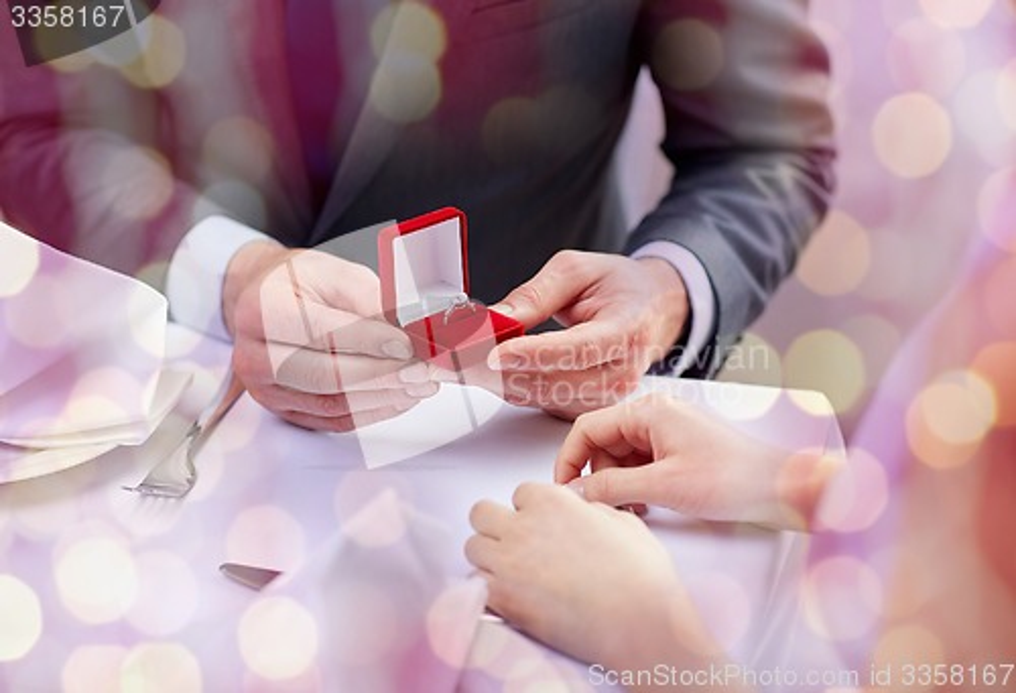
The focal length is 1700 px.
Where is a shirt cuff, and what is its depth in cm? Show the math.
Pixel: (693, 291)
Opposite edges: (671, 242), (695, 362)
Span in the image = √((695 − 671)² + (362 − 242)²) = 122 px
True span ≈ 8.2 cm
Distance from the camera = focal length × true span ÷ span in the image = 1700 × 8.2 ÷ 122 = 114.3 cm
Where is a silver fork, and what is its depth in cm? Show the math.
Pixel: (189, 446)
Opposite edges: (153, 496), (238, 379)
Span in the image = √((238 − 153)² + (496 − 379)²) = 145 px
True span ≈ 7.7 cm
Distance from the camera = focal length × true span ÷ span in the image = 1700 × 7.7 ÷ 145 = 90.3 cm
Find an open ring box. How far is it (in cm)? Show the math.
Pixel: (437, 291)
Opposite edges: (403, 222), (472, 362)
Span in the image = √((472 − 403)² + (362 − 222)²) = 156 px
True span ≈ 8.1 cm
Distance from the camera = focal length × true span ÷ span in the image = 1700 × 8.1 ÷ 156 = 88.3 cm
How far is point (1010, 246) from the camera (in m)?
0.775
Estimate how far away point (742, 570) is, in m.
0.825
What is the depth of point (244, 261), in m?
1.094
